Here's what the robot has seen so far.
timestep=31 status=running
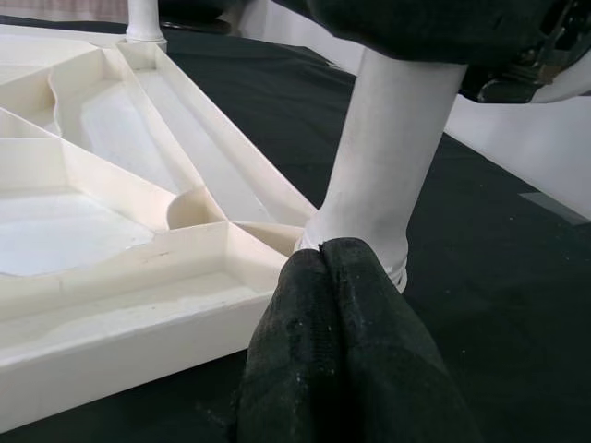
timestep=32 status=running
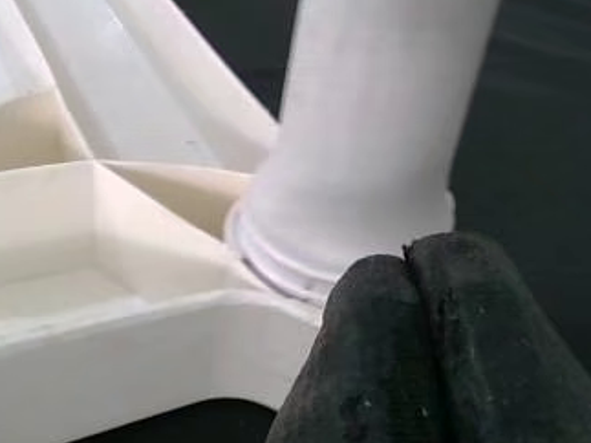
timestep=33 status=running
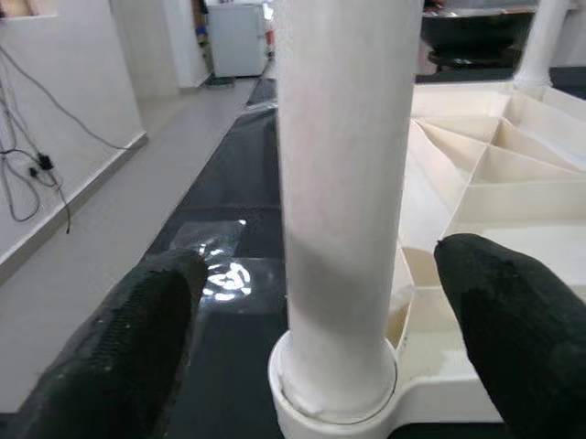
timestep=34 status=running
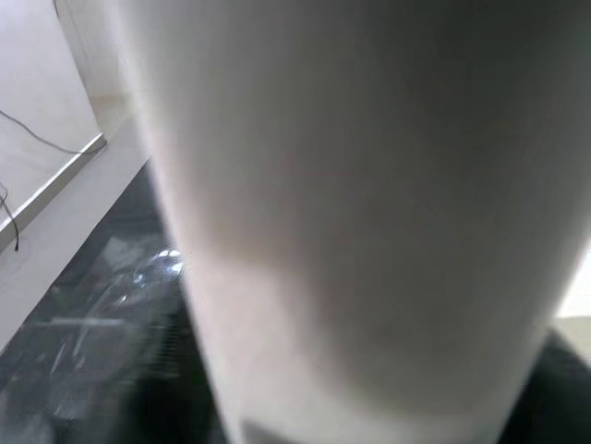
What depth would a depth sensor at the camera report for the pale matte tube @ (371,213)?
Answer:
Approximately 5.4 cm
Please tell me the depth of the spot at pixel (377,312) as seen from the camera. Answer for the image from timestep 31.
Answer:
Approximately 6.5 cm
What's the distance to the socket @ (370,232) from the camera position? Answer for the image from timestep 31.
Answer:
Approximately 16.1 cm
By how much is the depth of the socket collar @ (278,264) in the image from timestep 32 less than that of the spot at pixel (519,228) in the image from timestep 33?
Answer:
12.9 cm
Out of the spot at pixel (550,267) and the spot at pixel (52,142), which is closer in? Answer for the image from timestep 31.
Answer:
The spot at pixel (52,142)
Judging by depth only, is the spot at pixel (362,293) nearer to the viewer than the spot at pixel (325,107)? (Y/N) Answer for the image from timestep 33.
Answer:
N
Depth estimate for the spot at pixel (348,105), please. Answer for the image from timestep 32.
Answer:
Approximately 13.9 cm
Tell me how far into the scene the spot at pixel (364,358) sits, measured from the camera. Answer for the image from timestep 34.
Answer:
Approximately 7.1 cm
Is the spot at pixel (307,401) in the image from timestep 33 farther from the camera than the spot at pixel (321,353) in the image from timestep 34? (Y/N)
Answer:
Y
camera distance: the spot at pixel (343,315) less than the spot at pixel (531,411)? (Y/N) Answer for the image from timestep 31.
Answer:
Y
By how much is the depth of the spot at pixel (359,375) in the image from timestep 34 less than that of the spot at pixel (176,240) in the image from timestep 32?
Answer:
9.5 cm
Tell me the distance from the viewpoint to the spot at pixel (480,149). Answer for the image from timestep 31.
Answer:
Approximately 50.0 cm
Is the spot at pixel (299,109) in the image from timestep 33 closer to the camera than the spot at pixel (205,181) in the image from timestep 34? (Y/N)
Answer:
N
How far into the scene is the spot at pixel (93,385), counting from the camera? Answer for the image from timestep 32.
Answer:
Approximately 15.3 cm
